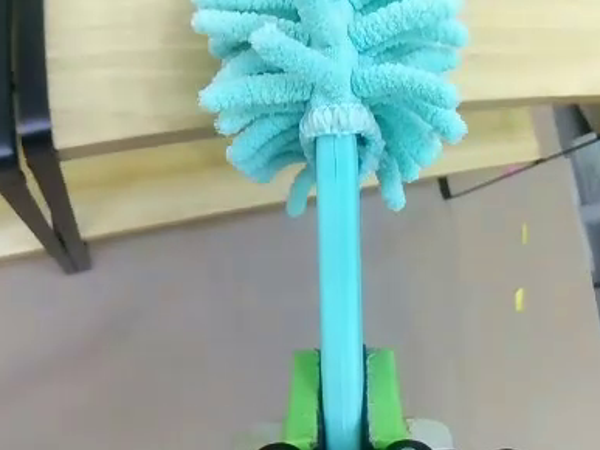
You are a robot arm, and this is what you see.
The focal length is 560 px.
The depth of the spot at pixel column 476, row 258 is 62.7 cm.
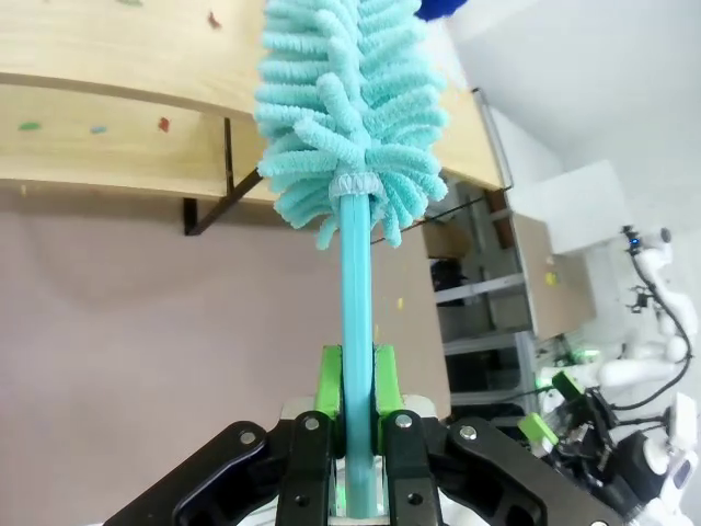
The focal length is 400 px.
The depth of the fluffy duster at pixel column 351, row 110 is 11.9 cm.
